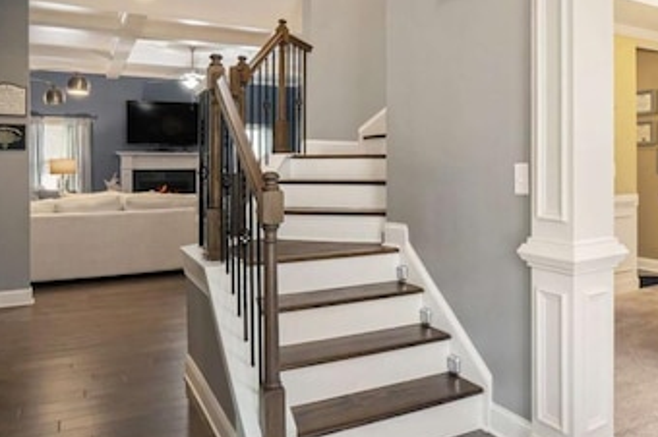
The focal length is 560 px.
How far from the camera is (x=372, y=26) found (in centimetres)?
514

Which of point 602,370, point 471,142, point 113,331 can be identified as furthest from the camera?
point 113,331

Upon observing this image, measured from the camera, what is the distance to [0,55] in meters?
5.39

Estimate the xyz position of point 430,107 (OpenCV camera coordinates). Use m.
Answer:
(0.54, -0.58, 2.82)

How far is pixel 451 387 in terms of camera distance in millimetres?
2578

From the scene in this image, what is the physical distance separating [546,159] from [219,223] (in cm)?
162

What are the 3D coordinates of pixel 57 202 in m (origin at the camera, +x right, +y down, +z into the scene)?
(-2.76, -0.22, 6.46)

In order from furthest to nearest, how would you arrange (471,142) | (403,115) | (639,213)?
1. (639,213)
2. (403,115)
3. (471,142)

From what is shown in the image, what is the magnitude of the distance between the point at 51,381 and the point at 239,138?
2.06 metres

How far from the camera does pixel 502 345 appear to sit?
246 centimetres

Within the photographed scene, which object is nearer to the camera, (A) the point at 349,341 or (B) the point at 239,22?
(A) the point at 349,341

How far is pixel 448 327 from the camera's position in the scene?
2755mm

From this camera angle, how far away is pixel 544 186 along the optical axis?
6.91 ft

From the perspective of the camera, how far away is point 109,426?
294 centimetres

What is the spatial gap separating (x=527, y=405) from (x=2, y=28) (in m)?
5.36

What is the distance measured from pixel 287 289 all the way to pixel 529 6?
1793 mm

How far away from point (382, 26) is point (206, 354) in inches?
138

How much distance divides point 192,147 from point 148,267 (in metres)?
5.62

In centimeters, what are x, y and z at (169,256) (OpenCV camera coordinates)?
(-169, 38, 669)

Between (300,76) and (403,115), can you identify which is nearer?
(403,115)

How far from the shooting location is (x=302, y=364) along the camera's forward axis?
2462mm

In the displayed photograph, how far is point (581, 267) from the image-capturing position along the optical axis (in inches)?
78.8

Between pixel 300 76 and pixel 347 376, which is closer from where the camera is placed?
pixel 347 376
